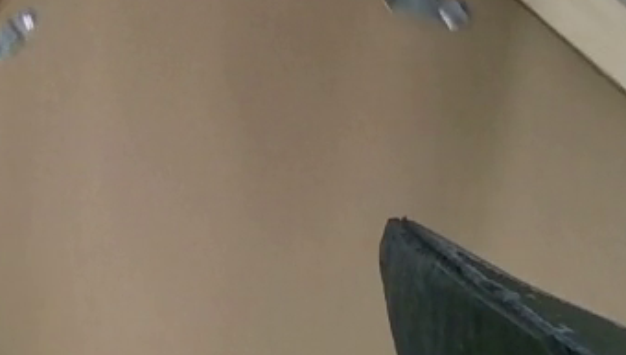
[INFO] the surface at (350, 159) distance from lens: 25.6 centimeters
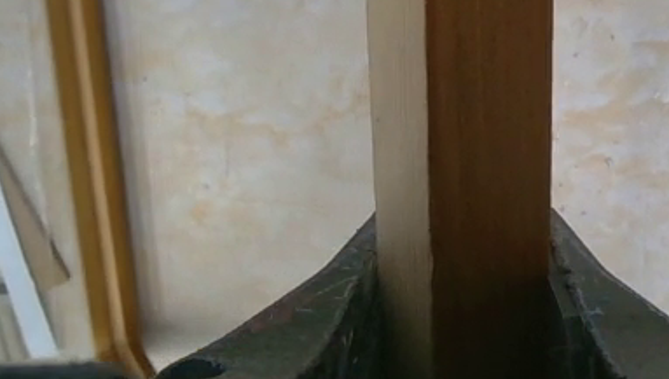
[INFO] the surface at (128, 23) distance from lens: 38.4 centimeters
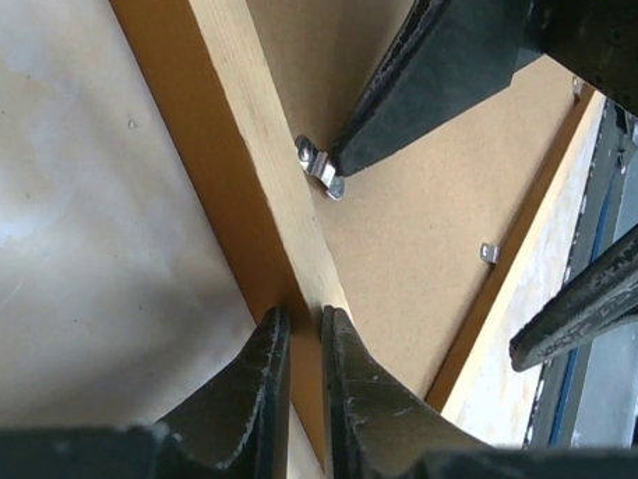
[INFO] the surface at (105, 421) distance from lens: 12.1 centimeters
